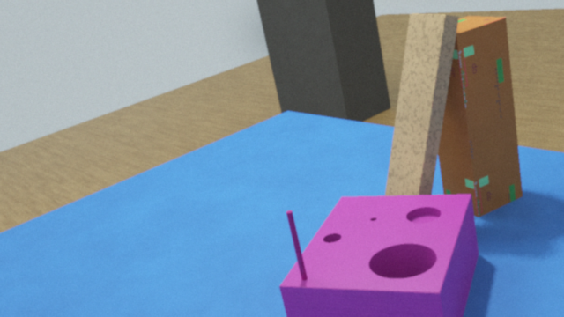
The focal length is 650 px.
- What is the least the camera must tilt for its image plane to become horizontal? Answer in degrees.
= 70
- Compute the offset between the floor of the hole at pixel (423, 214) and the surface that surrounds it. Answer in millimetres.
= 7
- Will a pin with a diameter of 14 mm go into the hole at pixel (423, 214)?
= Yes
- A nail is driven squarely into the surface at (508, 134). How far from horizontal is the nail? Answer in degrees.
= 0
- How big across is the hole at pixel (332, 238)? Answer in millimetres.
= 15
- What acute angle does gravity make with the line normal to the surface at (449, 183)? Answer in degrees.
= 90
